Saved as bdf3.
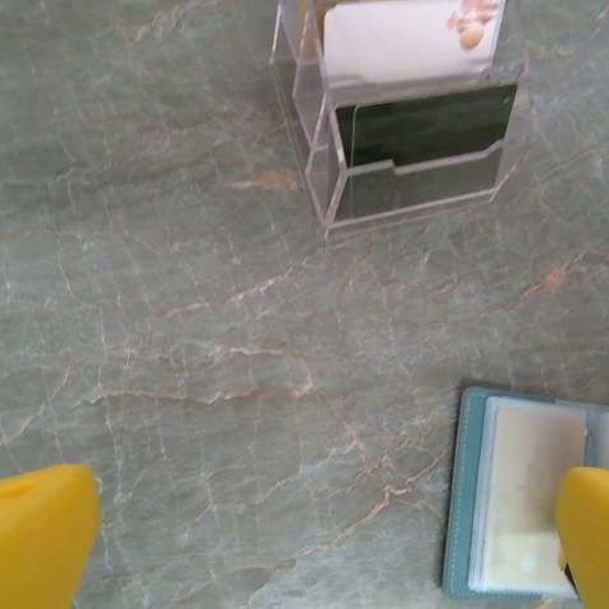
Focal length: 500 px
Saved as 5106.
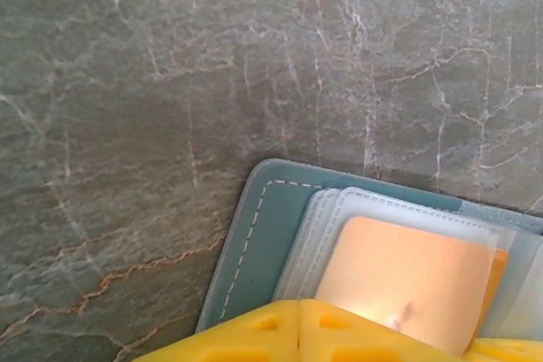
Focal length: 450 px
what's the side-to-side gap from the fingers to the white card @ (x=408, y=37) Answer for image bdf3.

Right by 3.4 cm.

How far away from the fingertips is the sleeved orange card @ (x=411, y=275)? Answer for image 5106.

2.9 cm.

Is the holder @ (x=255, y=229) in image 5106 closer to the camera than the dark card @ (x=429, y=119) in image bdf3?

Yes.

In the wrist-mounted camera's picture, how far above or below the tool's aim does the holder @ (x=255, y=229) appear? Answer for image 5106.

Up by 2.1 cm.

